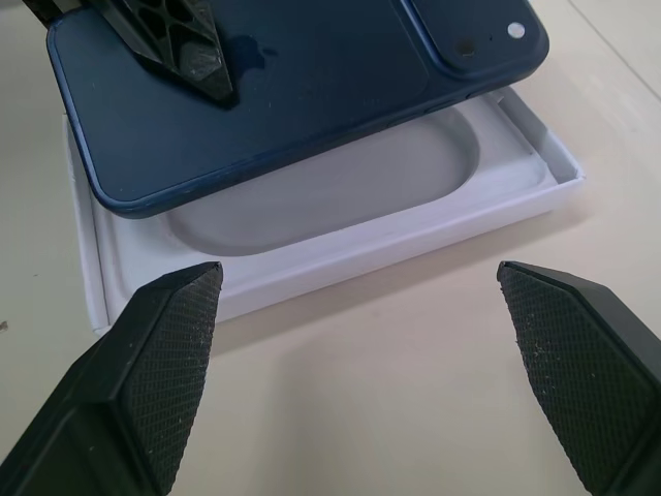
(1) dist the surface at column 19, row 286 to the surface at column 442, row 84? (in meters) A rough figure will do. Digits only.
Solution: 0.16
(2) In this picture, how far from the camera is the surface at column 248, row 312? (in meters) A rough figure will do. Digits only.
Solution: 0.14
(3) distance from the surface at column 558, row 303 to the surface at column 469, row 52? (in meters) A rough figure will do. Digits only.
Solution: 0.10
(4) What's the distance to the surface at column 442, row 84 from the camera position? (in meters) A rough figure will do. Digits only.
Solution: 0.13
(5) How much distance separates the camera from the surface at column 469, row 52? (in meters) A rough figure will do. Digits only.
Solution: 0.13
